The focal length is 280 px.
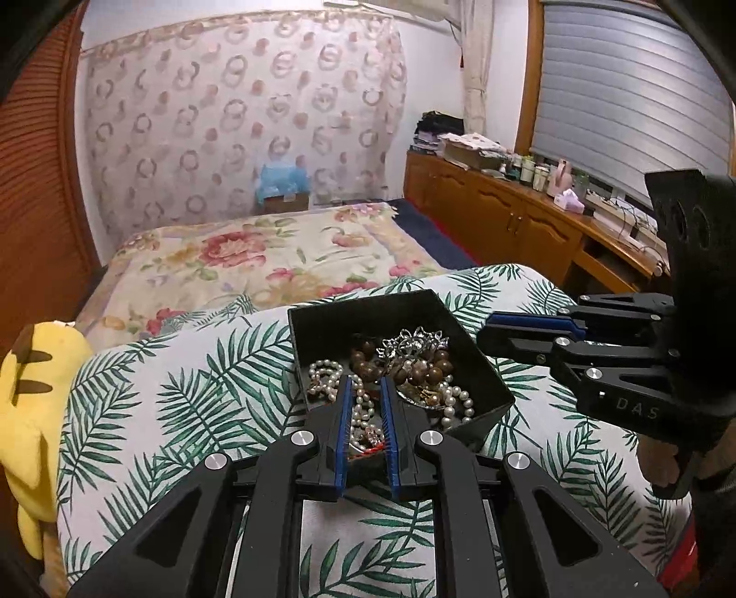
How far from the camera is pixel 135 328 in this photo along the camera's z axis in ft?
1.886

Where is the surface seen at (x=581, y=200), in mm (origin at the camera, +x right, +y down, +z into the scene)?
(1211, -640, 1178)

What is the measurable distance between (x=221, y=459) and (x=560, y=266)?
1.447 meters

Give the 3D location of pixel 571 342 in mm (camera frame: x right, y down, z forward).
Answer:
(94, 13, 106)

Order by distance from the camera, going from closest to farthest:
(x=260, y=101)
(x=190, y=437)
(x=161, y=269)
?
(x=190, y=437)
(x=161, y=269)
(x=260, y=101)

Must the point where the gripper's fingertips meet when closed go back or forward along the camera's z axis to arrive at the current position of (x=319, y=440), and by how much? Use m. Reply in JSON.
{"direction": "back", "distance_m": 0.050}

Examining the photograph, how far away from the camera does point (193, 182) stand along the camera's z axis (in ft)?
4.856

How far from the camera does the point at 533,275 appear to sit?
0.416 meters

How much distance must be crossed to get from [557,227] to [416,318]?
1261 mm

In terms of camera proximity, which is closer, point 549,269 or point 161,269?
point 161,269

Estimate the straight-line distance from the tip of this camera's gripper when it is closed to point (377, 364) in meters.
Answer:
0.099

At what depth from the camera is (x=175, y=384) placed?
0.679 ft

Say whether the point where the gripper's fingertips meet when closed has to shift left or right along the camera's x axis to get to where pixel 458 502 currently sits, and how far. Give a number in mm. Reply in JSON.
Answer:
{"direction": "right", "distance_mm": 21}

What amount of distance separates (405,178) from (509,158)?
0.903 m

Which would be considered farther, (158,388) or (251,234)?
(251,234)

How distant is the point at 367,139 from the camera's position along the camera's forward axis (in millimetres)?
1784

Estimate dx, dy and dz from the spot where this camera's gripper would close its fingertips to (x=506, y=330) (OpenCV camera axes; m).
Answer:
(0.072, -0.026, 0.004)

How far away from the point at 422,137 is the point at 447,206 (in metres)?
0.647

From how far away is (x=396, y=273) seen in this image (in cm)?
89.3

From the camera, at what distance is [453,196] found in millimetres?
1683

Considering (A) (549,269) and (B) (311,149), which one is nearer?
(A) (549,269)

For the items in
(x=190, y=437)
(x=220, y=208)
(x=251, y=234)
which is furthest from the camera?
(x=220, y=208)

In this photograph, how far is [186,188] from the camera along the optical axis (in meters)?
1.478

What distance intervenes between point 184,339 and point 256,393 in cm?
10.7

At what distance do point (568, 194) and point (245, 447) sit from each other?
61.41 inches

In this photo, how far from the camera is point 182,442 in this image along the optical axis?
0.550 feet

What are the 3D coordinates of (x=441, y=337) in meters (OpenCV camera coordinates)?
(0.063, 0.021, 0.237)
